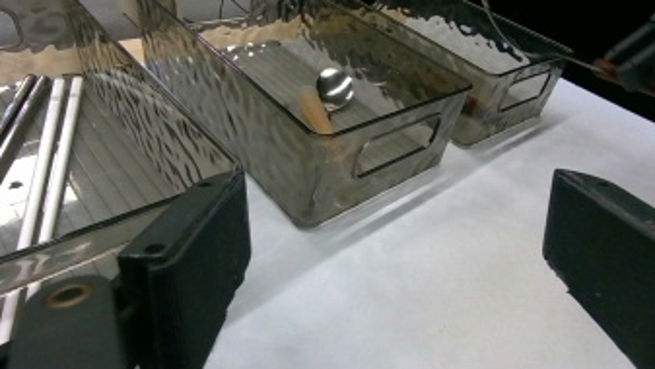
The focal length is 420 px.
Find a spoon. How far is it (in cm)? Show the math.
Location: (335, 82)
Edges: (325, 68), (343, 105)
Size in pixels = sqrt((343 - 325)^2 + (105 - 68)^2) = 41 px
Physical size ≈ 3.7 cm
Depth = focal length * physical size / size in pixels = 420 * 3.7 / 41 = 37.9 cm
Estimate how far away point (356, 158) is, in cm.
26.2
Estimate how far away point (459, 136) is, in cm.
38.8
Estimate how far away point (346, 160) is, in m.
0.255
